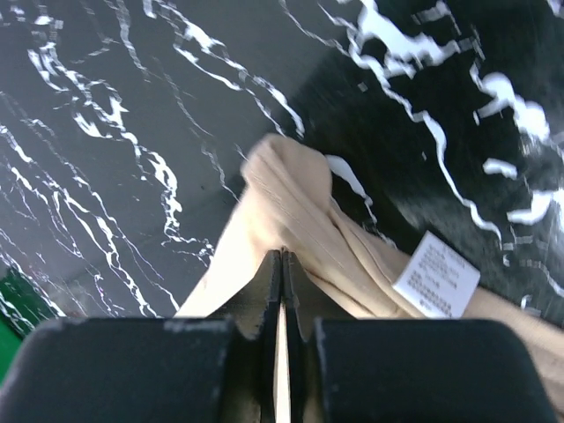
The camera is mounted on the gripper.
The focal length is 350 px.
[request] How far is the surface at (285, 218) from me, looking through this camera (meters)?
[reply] It's 0.152 m away.
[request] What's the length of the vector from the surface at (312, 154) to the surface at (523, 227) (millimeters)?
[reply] Just about 91 mm.
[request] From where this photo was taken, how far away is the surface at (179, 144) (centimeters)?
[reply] The camera is 21.0 cm from the surface at (179, 144).
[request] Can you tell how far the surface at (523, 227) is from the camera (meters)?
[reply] Looks like 0.138 m.
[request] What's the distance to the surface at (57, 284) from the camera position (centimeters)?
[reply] Maybe 39.6 cm.
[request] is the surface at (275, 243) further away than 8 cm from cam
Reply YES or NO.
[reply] YES
